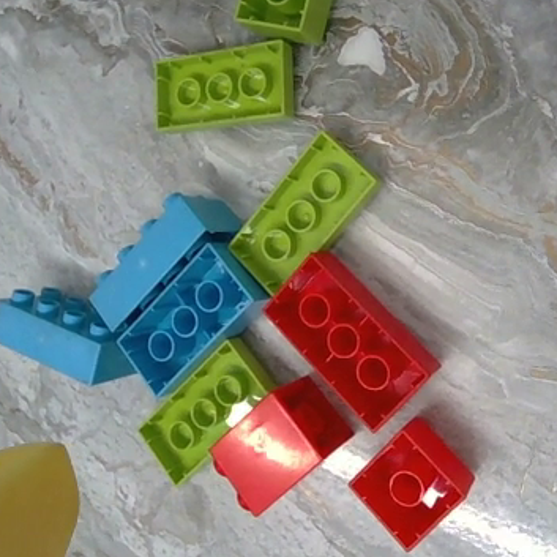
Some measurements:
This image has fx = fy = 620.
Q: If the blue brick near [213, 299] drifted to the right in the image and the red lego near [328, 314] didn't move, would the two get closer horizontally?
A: yes
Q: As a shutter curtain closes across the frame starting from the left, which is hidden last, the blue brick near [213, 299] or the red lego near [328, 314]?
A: the red lego
